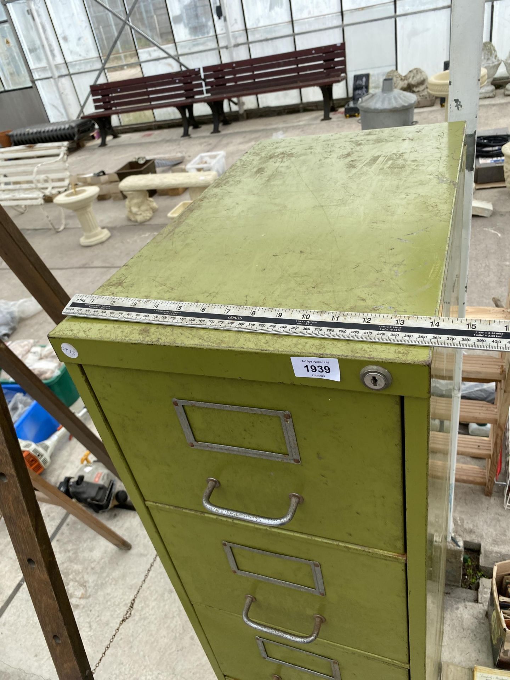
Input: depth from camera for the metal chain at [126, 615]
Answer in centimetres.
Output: Around 182.6 cm.
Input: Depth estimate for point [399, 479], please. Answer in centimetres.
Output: It's about 124.5 cm away.
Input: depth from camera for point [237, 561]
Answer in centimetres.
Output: Depth: 138.9 cm.
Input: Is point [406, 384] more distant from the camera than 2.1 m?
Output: no
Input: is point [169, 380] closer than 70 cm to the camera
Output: no
